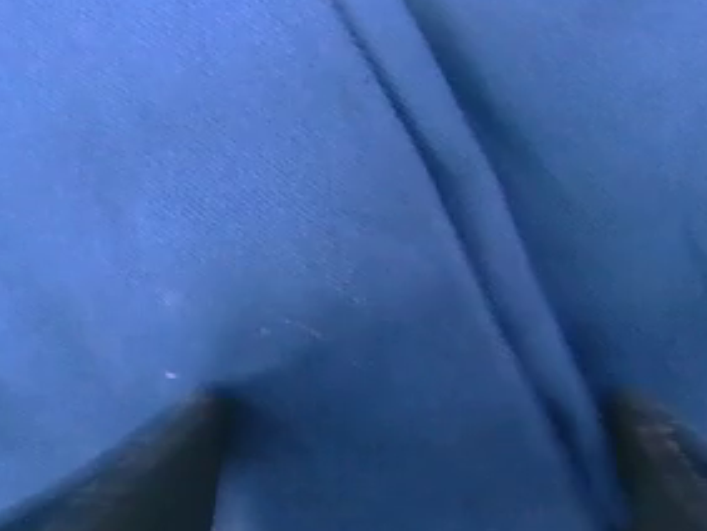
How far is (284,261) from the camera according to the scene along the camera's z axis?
5.51 inches

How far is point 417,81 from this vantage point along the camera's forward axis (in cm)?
13.0

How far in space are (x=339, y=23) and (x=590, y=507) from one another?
8.0 cm

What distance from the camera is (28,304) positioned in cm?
15.0

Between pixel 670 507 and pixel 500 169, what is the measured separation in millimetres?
53

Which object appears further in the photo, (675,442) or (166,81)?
(166,81)

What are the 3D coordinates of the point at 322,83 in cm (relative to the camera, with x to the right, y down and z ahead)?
(-0.4, -2.4, 13.3)

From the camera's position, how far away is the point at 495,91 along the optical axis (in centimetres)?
13.1

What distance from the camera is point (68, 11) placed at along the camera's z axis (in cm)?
13.7

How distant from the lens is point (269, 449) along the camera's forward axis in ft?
0.499

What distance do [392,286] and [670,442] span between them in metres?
0.044

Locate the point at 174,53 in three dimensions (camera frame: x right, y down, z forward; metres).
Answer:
(-0.024, -0.029, 0.136)

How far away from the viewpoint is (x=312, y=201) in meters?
0.137

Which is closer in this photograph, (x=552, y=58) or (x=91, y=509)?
(x=91, y=509)

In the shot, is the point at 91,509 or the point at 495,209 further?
the point at 495,209

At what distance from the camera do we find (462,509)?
0.491ft

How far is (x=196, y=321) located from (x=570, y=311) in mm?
54

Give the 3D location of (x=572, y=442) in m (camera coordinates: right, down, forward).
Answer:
(0.033, 0.026, 0.143)

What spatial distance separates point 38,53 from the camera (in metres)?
0.139

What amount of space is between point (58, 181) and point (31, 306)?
20 mm

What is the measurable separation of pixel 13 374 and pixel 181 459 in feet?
0.134
